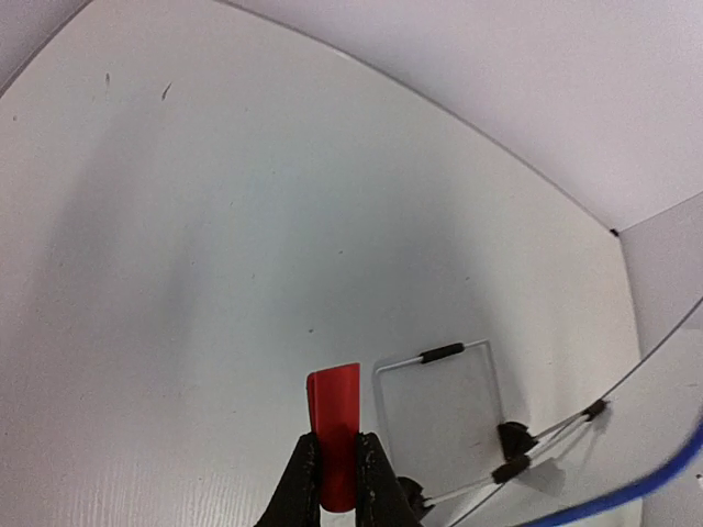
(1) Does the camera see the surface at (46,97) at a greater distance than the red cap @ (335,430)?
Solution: yes
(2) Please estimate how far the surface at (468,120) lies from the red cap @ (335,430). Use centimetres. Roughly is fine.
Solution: Around 61 centimetres, point to point.
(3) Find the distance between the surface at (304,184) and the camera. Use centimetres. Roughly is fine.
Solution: Approximately 35 centimetres.
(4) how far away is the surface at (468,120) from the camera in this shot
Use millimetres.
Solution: It's about 582 millimetres away.
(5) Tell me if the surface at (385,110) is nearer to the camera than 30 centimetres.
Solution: no
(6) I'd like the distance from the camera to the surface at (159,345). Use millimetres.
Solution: The camera is 238 millimetres from the surface at (159,345).
